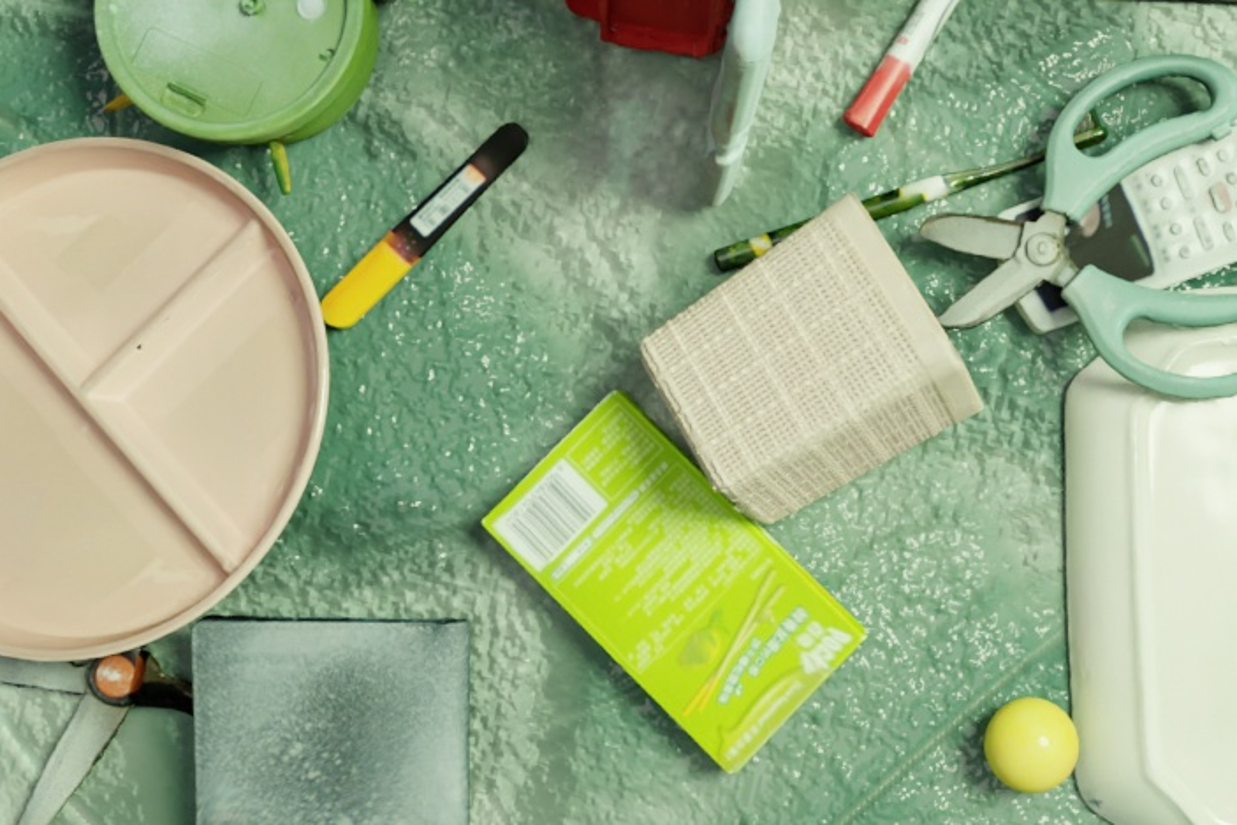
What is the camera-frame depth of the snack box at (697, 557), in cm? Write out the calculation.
Edge pixels: (547, 453), (802, 705)
Actual span across the view ~ 15.7 cm
Span in the image = sqrt((802 - 547)**2 + (705 - 453)**2) = 359 px
Focal length ~ 1610 px
Depth = focal length * actual span / span in the image = 1610 * 15.7 / 359 = 70.4 cm
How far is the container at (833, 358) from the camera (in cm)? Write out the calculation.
Edge pixels: (688, 445), (922, 297)
Actual span across the view ~ 11.6 cm
Span in the image = sqrt((922 - 688)**2 + (445 - 297)**2) = 277 px
Depth = focal length * actual span / span in the image = 1610 * 11.6 / 277 = 67.4 cm
